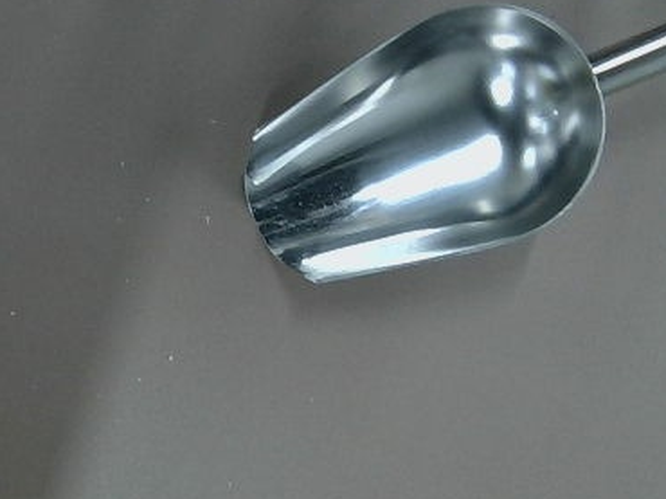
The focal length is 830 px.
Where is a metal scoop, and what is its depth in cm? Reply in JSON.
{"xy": [454, 137], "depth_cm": 34.8}
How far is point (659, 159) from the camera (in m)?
0.377
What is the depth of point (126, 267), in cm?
36.1
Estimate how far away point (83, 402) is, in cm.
36.0
